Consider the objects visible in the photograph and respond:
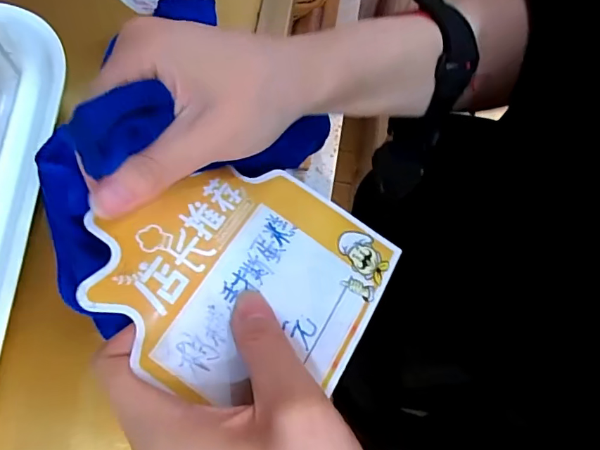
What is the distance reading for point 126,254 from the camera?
0.570 ft

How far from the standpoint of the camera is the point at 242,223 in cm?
19.8

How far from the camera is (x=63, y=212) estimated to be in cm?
23.3

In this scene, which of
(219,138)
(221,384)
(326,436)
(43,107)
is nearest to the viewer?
(326,436)

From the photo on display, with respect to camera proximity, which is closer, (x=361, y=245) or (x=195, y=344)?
(x=195, y=344)

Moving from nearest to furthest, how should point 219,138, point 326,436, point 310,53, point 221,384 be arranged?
point 326,436
point 221,384
point 219,138
point 310,53

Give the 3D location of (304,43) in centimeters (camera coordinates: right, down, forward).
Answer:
(0.2, -8.1, 21.1)

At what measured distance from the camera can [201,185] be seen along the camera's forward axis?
0.658ft

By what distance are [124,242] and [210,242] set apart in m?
0.033

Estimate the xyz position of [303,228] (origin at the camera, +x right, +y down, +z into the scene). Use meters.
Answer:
(0.001, 0.001, 0.210)

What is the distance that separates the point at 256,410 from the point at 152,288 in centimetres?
5.8

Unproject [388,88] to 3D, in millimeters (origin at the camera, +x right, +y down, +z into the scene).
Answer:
(46, -72, 251)

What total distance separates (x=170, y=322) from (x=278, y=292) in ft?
0.151

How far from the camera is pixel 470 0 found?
0.296m

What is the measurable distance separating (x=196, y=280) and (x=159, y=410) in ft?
0.168

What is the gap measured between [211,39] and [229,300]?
106mm

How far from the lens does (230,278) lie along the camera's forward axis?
186 millimetres

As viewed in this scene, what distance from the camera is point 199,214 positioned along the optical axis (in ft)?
0.630

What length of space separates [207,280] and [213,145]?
0.179 feet

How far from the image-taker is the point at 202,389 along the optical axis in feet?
0.532

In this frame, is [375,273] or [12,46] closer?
[375,273]

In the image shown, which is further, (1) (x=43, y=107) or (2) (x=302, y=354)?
(1) (x=43, y=107)

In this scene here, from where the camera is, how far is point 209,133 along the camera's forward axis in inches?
7.27
